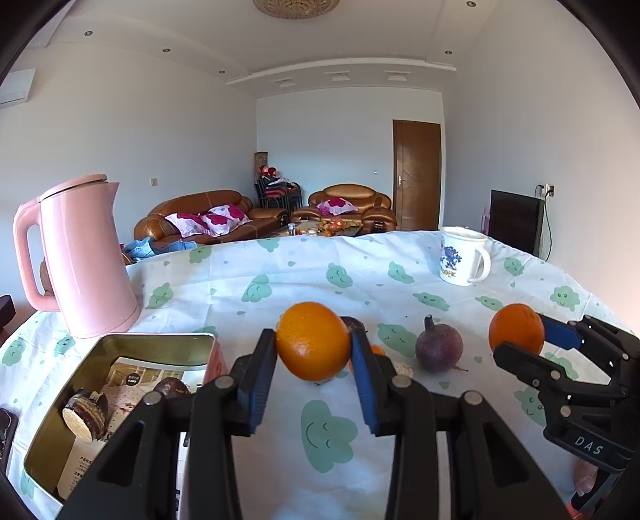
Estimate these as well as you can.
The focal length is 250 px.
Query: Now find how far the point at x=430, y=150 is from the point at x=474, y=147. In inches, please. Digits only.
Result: 48.0
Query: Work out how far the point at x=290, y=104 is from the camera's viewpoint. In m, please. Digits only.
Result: 3.794
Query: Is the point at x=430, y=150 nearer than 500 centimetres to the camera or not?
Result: Yes.
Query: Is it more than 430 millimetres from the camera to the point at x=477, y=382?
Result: No.
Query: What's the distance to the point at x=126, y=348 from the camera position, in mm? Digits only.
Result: 204
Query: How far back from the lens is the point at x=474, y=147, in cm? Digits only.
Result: 241.7
